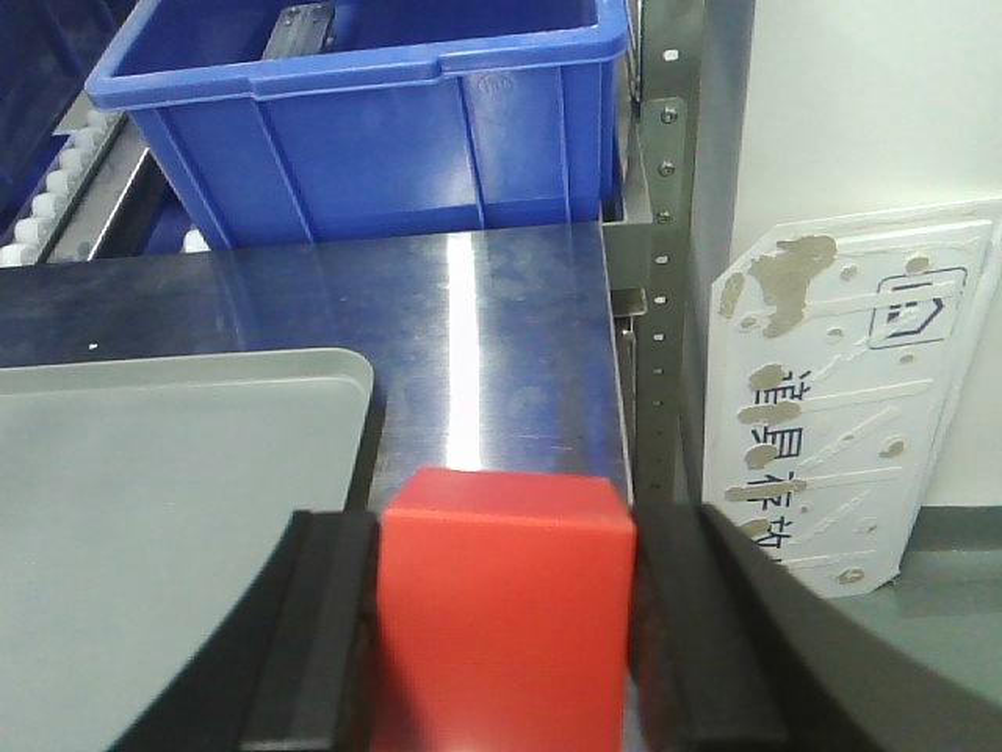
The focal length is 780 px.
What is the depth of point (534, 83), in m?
0.492
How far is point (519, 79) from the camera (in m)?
0.489
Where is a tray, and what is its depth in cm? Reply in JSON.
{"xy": [157, 502], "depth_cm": 41.1}
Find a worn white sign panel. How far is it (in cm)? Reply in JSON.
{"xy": [846, 423], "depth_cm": 98.2}
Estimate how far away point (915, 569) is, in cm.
122.9
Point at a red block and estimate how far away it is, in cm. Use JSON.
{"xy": [504, 627], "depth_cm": 10.1}
